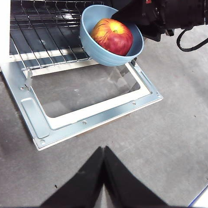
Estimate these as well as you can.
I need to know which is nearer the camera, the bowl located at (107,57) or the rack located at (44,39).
The bowl.

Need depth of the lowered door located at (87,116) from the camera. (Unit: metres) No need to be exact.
About 0.34m.

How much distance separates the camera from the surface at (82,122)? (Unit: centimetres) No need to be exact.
About 33cm.

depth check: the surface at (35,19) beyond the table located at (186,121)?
Nope.

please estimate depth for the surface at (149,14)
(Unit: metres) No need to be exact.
About 0.33m.

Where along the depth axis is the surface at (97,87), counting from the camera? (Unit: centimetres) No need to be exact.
About 44cm.

